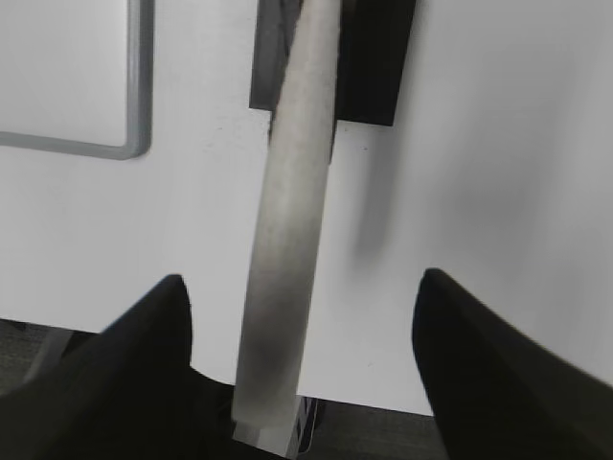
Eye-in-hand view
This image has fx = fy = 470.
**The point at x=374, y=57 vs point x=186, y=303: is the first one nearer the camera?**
no

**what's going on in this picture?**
a long pale grey handle-like object sticks out from a black block over a white tabletop, with two dark gripper fingers at the bottom and the corner of a grey-rimmed panel at the top left.

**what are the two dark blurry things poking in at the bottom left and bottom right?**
gripper fingers

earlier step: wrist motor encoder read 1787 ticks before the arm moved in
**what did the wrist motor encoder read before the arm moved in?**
it read 1787 ticks.

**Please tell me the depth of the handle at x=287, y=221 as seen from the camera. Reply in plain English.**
Measured from the camera, the handle at x=287, y=221 is 124 millimeters away.

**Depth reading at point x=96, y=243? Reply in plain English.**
The distance between the lens and point x=96, y=243 is 292 millimeters.

